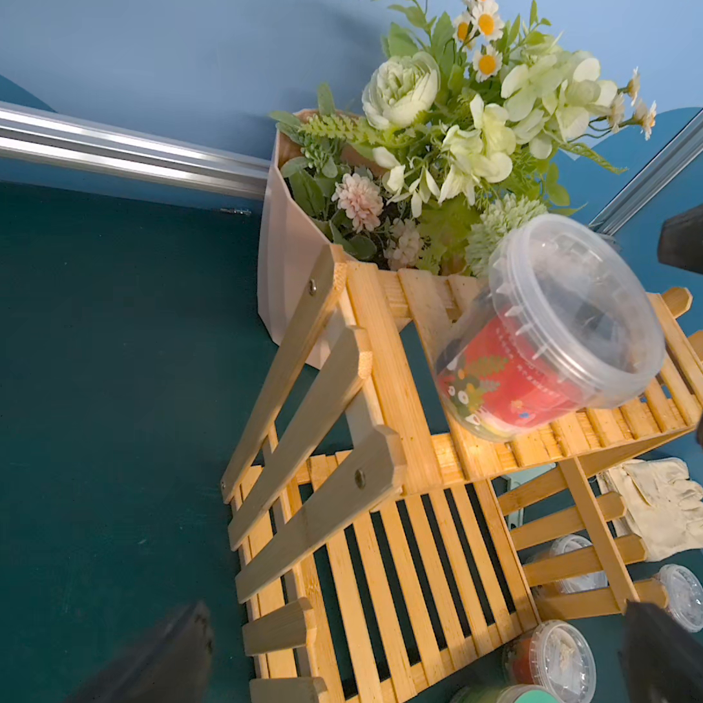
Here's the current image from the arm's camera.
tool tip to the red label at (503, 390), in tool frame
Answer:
3.1 cm to the right, 1.2 cm up and 6.9 cm forward to get there.
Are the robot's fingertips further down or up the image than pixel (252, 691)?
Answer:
In the image, the robot's fingertips appear further up.
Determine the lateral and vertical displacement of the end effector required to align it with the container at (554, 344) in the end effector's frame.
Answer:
4.1 cm to the right and 3.6 cm up to line up with the container at (554, 344).
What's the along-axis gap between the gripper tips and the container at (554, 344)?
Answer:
About 5.3 cm along the axis.
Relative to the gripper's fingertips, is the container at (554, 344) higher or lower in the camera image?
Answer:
In the camera image, the container at (554, 344) appears higher than the gripper's fingertips.
